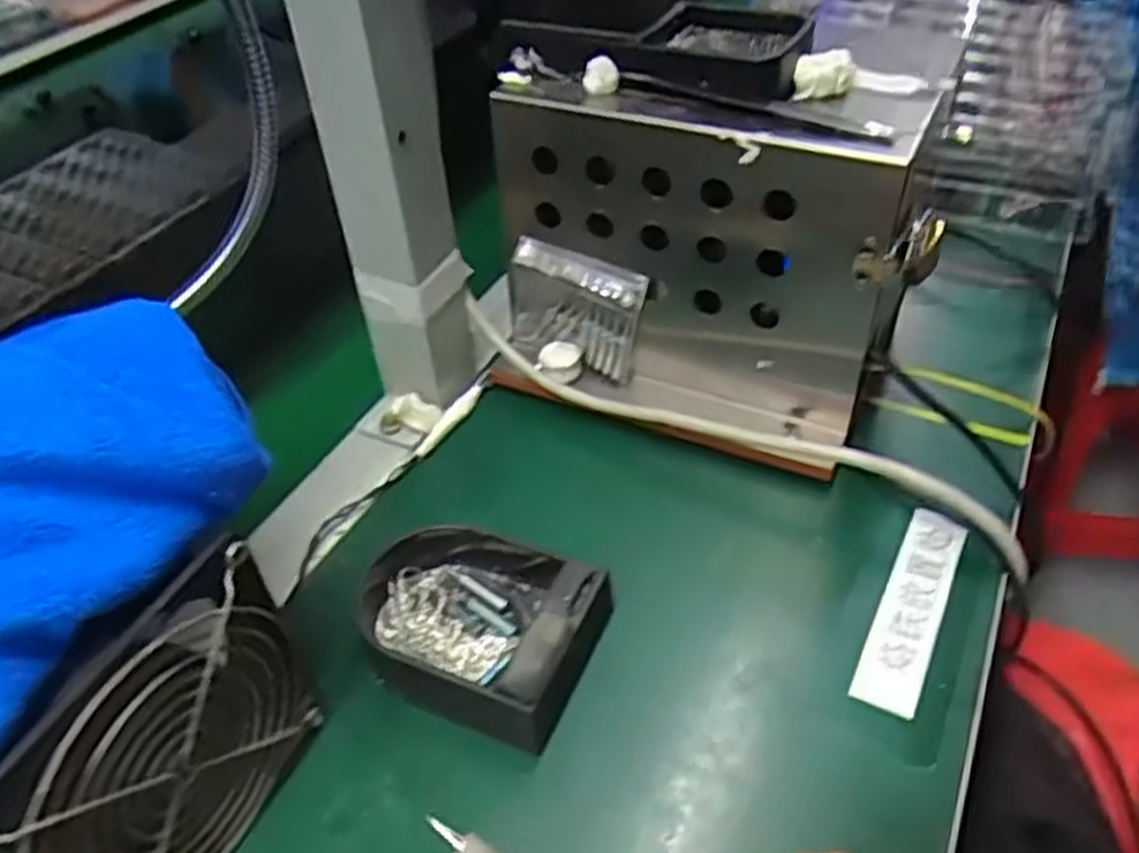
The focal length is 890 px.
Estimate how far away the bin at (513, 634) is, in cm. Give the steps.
Edge pixels: (368, 572), (586, 665)
Real size: about 10.3 cm
Apparent size = sqrt((586 - 368)^2 + (665 - 572)^2) = 237 px
Depth = focal length * real size / apparent size = 890 * 10.3 / 237 = 38.7 cm
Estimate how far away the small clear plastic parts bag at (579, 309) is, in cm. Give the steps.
Edge pixels: (508, 282), (639, 326)
Real size: about 7.6 cm
Apparent size = sqrt((639 - 508)^2 + (326 - 282)^2) = 138 px
Depth = focal length * real size / apparent size = 890 * 7.6 / 138 = 49.0 cm
